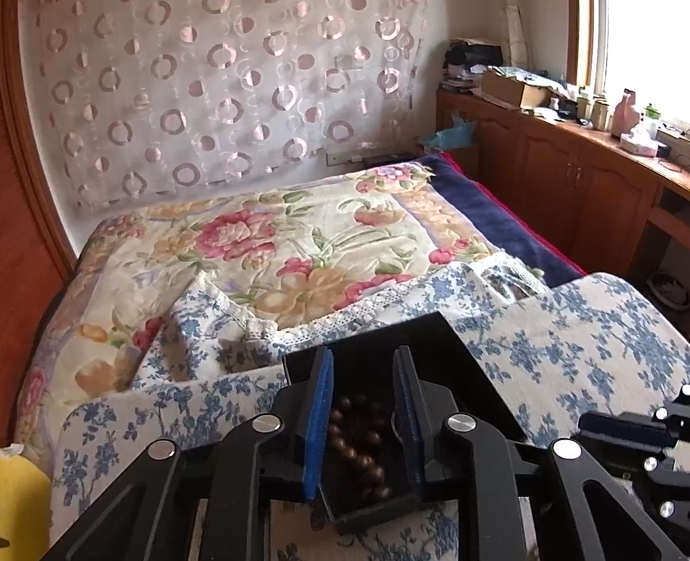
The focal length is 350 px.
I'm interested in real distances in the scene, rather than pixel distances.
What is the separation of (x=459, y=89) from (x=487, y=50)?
0.315m

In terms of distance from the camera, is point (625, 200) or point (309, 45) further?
point (309, 45)

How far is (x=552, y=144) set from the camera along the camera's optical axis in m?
1.259

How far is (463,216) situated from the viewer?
1.067m

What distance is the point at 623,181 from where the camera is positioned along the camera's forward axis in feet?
3.146

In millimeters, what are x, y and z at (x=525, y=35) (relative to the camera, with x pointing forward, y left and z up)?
(1464, -1043, 1444)

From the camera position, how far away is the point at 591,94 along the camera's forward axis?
1245 mm

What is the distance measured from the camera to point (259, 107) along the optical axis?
172.1 cm

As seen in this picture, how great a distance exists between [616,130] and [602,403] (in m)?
1.482

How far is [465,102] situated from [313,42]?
0.931 meters

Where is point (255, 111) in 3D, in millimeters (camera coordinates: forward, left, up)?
(1726, 510, 929)

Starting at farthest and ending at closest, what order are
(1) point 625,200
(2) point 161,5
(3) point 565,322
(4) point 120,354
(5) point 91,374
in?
(2) point 161,5
(1) point 625,200
(4) point 120,354
(5) point 91,374
(3) point 565,322

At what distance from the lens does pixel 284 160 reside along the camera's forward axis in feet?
6.404

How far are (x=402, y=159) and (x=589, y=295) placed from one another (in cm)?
185.5

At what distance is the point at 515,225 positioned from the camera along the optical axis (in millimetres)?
989

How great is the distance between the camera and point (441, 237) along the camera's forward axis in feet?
3.189

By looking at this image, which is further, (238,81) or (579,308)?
(238,81)

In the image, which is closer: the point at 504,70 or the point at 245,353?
the point at 245,353

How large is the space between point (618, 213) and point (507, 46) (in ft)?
4.029

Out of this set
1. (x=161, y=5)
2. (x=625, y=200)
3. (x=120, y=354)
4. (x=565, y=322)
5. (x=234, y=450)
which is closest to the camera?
(x=234, y=450)

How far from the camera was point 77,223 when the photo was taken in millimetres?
1669

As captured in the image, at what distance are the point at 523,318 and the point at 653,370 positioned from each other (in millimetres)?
165

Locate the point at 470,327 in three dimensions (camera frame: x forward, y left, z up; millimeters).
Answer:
(325, -123, -46)
